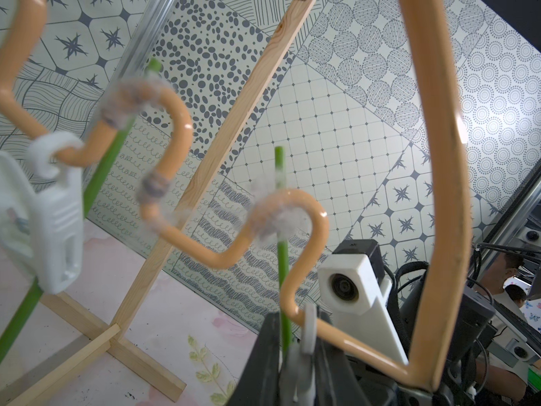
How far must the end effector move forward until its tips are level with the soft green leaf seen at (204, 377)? Roughly 16.6 centimetres ahead of the tips.
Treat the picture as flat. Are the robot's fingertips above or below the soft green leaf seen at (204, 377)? The robot's fingertips appear above the soft green leaf seen at (204, 377) in the picture.
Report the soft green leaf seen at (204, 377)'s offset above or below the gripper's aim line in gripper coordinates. Move the gripper 36.5 centimetres down.
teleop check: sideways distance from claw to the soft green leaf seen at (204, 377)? 16.3 centimetres to the left.
